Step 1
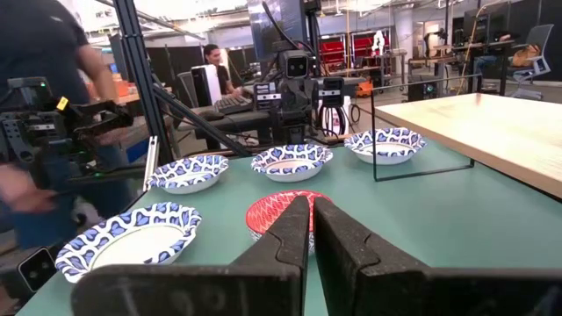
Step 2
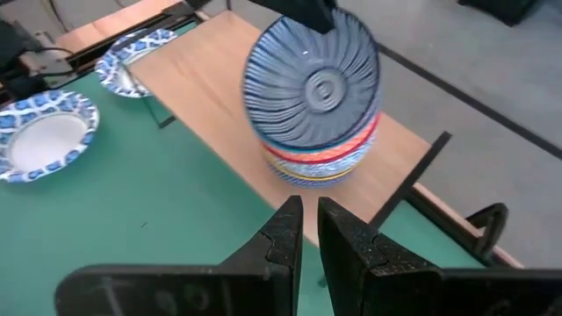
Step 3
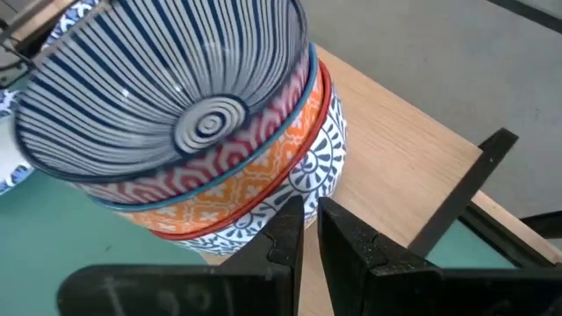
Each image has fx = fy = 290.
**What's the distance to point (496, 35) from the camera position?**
49.2 inches

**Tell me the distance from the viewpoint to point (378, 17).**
54.3 inches

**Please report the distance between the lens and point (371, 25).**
53.8 inches

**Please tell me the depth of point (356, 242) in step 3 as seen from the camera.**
2.7 inches

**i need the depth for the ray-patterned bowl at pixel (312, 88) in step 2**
10.9 inches

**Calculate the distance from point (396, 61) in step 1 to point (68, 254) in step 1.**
168.5 inches

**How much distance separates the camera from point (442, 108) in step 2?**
62.1 inches

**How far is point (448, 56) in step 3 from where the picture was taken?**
49.1 inches

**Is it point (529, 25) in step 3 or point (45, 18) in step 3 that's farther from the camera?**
Point (529, 25) in step 3

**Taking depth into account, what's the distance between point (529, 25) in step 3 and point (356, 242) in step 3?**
67.0 inches

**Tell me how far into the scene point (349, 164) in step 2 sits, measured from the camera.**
10.9 inches

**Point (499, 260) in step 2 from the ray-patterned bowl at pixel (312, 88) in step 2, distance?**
15.4 inches

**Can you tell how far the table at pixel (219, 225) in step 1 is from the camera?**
19.2 inches

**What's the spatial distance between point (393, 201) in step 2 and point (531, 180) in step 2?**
60.0 inches

